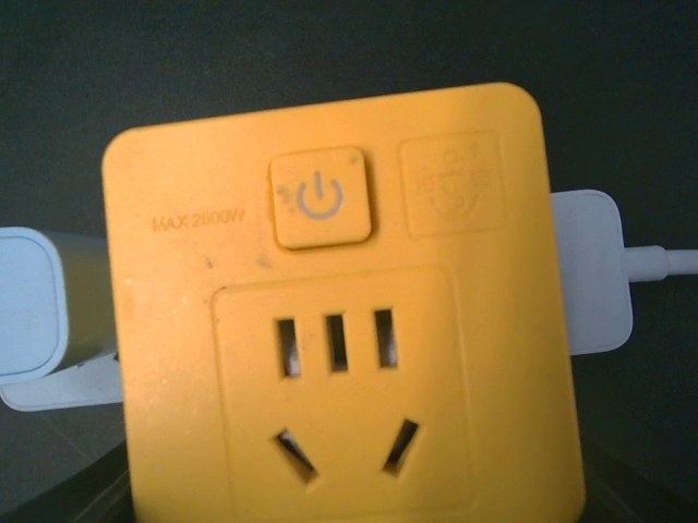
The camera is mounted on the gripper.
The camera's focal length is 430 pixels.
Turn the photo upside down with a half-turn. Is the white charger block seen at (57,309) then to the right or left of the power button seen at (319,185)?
right

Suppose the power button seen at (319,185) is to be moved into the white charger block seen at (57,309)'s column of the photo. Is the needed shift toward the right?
no

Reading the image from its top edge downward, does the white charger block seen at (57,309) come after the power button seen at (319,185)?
yes

